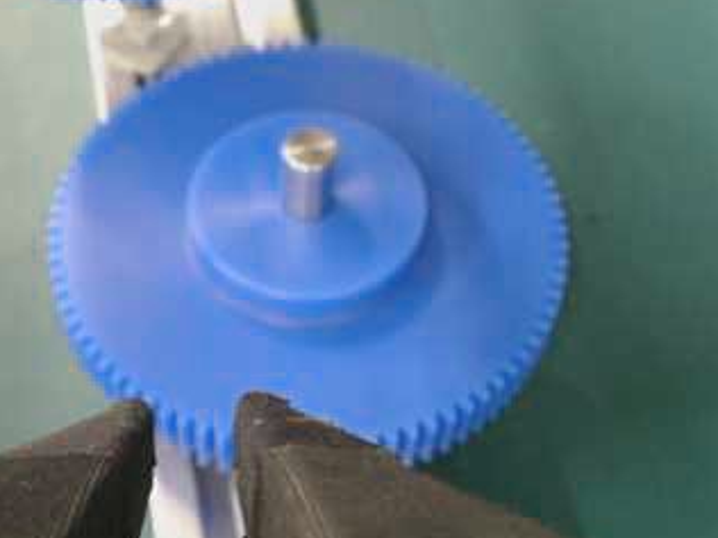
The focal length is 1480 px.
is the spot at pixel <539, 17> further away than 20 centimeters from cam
Yes

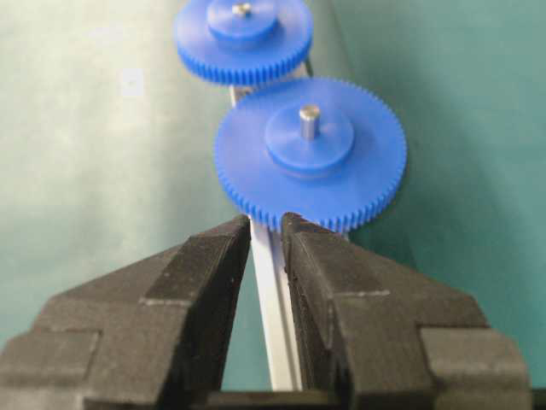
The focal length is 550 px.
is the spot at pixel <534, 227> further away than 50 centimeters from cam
No

